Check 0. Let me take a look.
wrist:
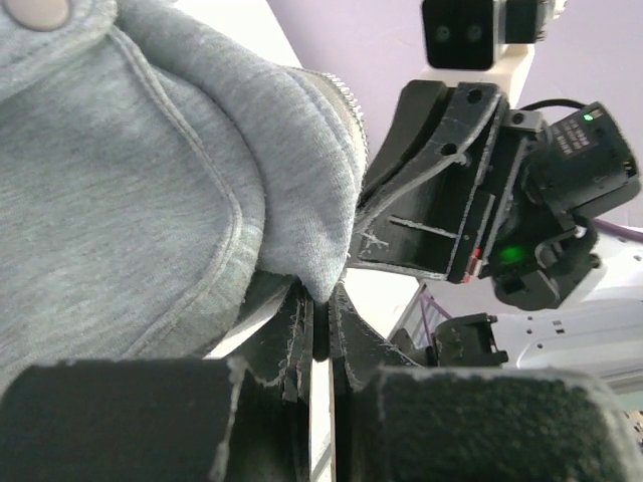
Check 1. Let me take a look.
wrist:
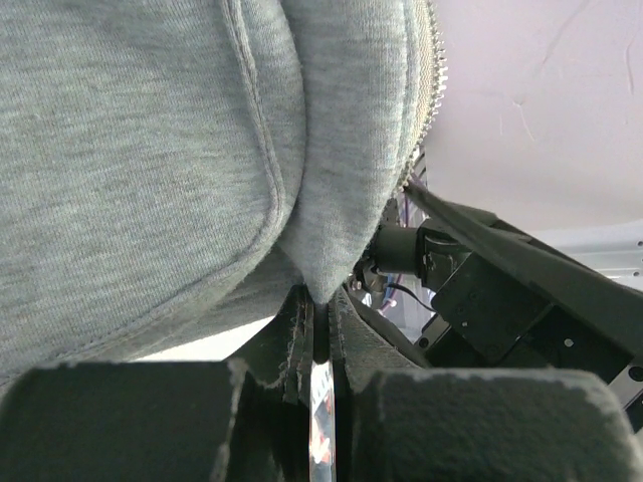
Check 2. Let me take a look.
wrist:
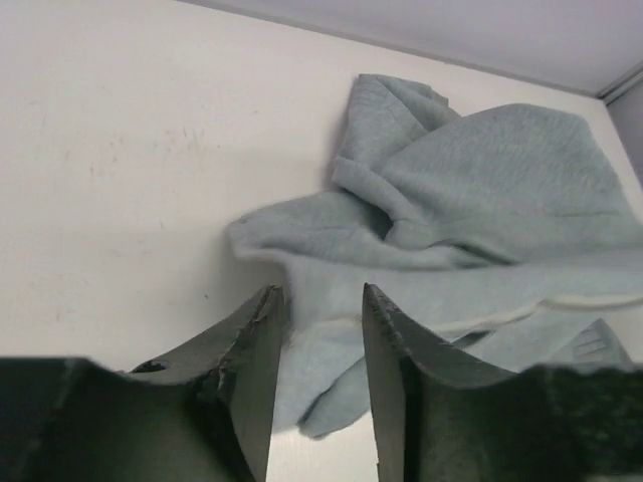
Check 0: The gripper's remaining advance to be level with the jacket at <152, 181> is 23 mm.
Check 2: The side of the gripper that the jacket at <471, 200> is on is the right.
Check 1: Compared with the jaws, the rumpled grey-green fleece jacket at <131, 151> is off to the left.
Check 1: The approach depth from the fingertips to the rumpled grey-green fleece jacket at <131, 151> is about 9 mm.
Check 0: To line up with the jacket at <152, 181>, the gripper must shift left.
